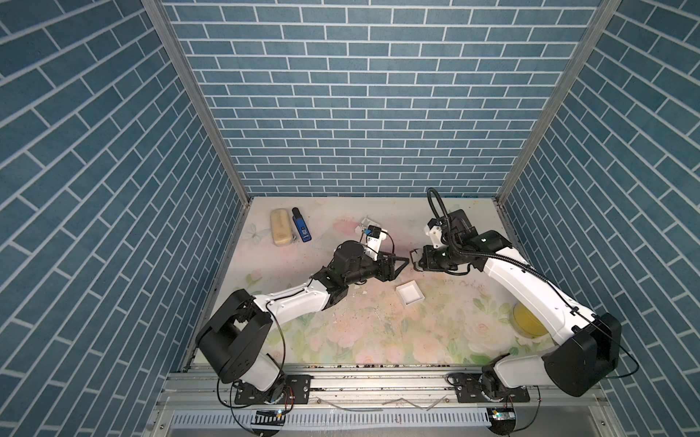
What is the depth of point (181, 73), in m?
0.824
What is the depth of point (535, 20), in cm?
75.3
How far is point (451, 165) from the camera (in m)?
1.140
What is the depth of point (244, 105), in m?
0.932
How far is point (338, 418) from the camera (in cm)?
71.5
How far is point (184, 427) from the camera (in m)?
0.702
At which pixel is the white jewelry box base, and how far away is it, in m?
(410, 292), 0.946 m
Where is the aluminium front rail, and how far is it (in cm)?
(366, 397), 74.4 cm
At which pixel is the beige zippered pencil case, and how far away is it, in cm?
(282, 235), 105.1 cm
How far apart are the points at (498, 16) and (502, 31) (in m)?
0.041
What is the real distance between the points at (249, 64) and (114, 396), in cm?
93.5
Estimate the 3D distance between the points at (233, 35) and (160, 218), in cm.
56.4
